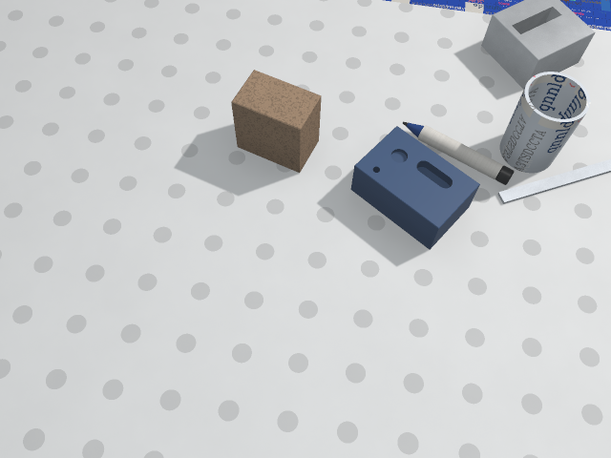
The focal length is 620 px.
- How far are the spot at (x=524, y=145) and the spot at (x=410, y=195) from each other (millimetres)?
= 122
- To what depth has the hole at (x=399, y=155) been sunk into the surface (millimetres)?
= 4
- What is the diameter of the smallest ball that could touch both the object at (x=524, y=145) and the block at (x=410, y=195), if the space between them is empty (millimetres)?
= 64
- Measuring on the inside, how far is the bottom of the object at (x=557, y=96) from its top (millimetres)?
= 72
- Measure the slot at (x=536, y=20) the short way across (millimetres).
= 14
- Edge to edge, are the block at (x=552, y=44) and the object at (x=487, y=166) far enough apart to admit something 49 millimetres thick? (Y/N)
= Y
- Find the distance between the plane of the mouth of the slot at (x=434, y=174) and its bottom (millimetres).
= 10
